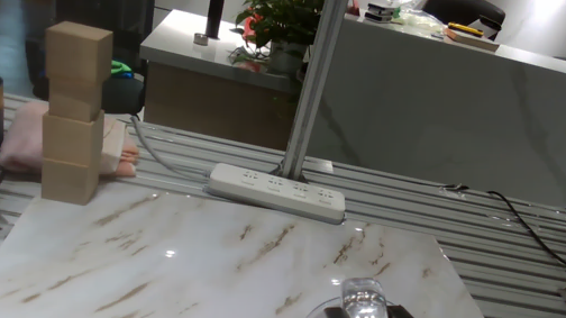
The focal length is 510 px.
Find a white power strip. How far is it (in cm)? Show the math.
Location: (236, 183)
Edge pixels: (211, 177), (344, 209)
Size in the image = sqrt((344 - 211)^2 + (209 - 177)^2) = 137 px
Physical size: about 21.8 cm
Distance = focal length * physical size / size in the image = 510 * 21.8 / 137 = 81.2 cm
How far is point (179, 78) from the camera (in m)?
2.105
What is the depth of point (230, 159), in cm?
94.2
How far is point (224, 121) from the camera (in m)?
2.228
